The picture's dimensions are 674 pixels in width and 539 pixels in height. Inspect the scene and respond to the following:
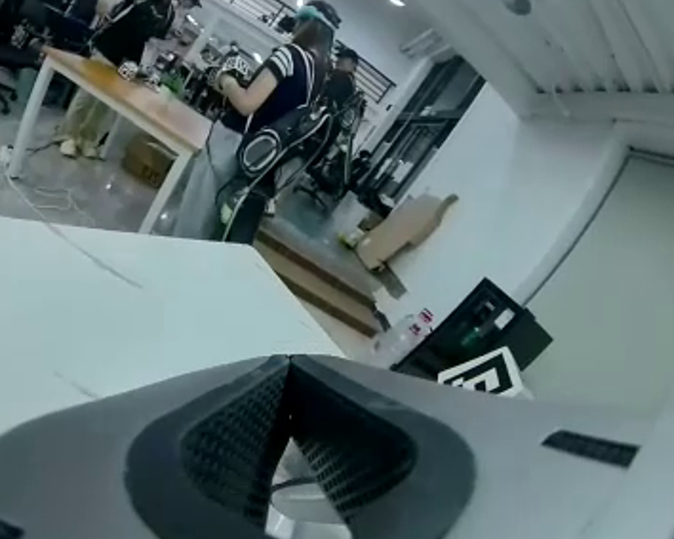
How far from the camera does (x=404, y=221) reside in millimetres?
3532

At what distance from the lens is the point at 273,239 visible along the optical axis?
8.005 ft

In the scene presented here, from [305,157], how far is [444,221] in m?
2.31

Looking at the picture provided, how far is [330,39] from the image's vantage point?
992 mm

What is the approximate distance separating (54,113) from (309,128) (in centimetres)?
262.1

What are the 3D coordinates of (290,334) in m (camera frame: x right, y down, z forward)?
(-0.085, 0.124, 0.539)

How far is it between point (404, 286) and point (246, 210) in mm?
2325

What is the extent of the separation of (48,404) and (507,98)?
357.2 cm

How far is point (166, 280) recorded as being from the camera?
0.40m

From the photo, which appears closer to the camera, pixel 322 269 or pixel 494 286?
pixel 494 286

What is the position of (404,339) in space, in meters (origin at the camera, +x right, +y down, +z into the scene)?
(0.502, 0.525, 2.158)

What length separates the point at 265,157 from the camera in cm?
103.1

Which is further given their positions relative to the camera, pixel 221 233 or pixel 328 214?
pixel 328 214

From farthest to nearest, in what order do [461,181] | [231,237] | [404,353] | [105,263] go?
[461,181] → [404,353] → [231,237] → [105,263]

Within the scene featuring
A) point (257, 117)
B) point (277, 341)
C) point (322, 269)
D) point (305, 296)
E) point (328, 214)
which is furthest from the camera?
point (328, 214)

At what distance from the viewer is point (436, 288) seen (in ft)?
9.24

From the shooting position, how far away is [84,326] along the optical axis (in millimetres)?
248

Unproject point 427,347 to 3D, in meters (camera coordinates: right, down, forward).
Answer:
(0.603, 0.525, 1.928)

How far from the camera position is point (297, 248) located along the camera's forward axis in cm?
261.5

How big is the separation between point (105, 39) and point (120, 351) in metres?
2.19

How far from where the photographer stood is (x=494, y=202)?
104.42 inches

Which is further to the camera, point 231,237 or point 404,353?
point 404,353

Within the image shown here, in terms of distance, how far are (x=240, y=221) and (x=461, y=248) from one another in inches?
88.97
